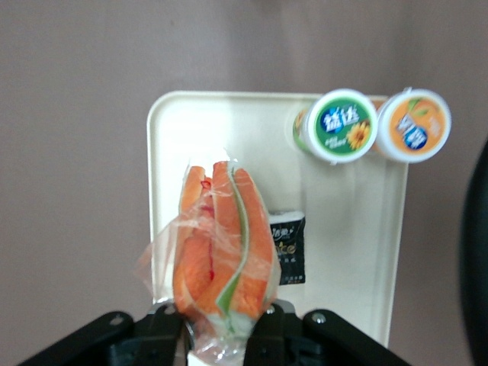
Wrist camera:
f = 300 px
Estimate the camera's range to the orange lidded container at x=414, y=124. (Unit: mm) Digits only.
220
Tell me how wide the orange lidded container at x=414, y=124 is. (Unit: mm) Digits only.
57
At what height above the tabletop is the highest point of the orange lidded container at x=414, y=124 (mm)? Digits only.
86
